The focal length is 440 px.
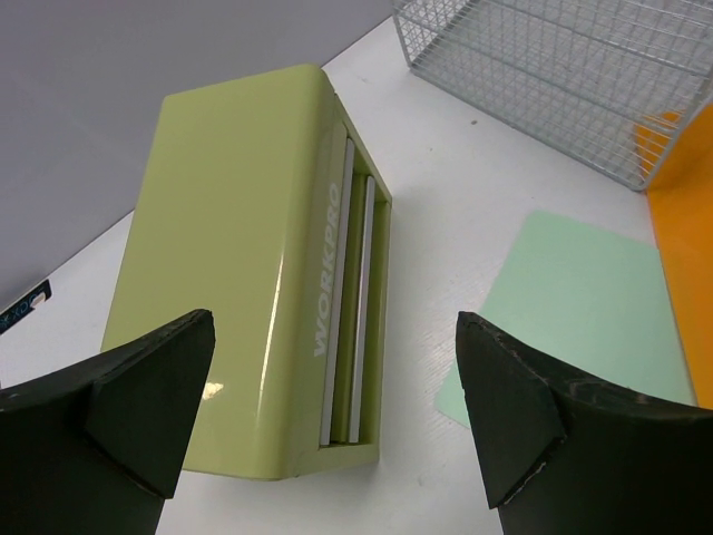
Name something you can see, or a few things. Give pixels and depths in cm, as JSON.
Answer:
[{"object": "drawer box", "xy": [238, 255], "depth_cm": 27.7}]

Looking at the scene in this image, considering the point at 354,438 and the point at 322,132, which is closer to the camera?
the point at 322,132

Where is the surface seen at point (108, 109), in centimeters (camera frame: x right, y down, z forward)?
(-27.9, -18.8, 50.4)

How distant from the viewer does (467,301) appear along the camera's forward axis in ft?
1.389

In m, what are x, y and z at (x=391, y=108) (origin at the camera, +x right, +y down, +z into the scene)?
(0.053, -0.199, 0.533)

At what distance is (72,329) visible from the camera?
0.592 metres

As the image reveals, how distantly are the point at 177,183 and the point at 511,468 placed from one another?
0.294m

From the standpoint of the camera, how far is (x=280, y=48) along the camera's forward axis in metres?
0.549

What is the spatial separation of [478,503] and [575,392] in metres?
0.341

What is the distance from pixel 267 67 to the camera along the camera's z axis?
0.560 meters

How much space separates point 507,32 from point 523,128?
0.444 ft

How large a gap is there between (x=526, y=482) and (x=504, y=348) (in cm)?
2.9

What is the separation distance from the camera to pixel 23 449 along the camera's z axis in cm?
6.4

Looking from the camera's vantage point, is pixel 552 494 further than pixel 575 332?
No

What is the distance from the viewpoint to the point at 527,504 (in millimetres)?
89

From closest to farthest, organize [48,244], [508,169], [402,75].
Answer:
[508,169] < [402,75] < [48,244]

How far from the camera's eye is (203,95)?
339 millimetres

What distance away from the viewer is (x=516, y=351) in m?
0.103
